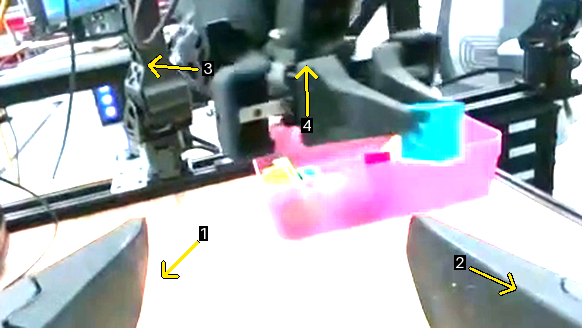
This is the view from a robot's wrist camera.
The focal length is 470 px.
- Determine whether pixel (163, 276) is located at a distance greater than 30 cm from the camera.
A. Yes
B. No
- A
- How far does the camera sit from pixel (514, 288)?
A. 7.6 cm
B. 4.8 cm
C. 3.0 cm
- A
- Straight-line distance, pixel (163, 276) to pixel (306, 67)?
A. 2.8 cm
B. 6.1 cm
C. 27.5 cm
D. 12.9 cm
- C
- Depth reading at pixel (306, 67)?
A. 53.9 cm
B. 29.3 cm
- B
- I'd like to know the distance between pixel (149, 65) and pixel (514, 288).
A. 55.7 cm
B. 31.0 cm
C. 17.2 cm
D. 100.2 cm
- A
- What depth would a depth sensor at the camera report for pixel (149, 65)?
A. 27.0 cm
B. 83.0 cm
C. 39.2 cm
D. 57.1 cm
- D
